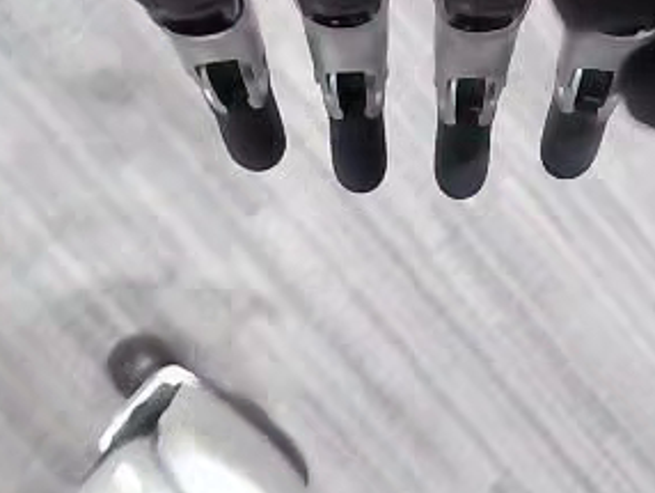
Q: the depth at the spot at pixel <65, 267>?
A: 58.0 cm.
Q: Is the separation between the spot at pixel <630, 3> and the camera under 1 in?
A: No.
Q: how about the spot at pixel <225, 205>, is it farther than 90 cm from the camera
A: No.
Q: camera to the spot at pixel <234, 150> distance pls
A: 17.7 cm.
